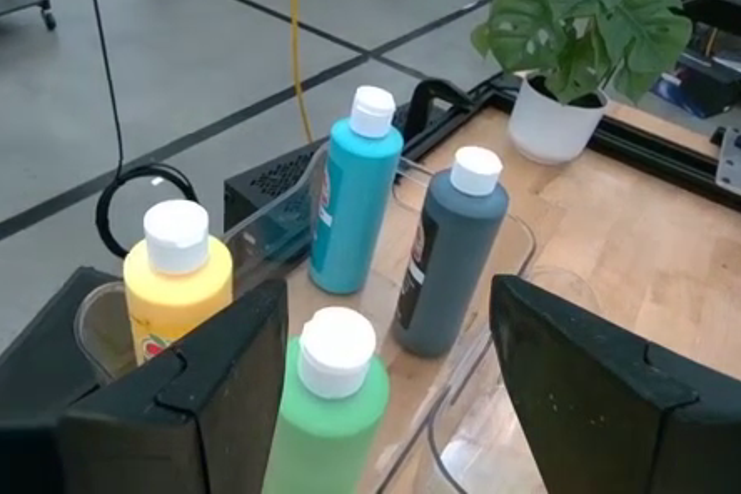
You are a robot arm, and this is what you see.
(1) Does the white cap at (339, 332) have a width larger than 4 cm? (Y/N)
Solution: N
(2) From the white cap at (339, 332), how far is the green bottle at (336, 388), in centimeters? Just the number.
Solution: 2.0
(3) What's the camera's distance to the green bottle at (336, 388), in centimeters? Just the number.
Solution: 19.9
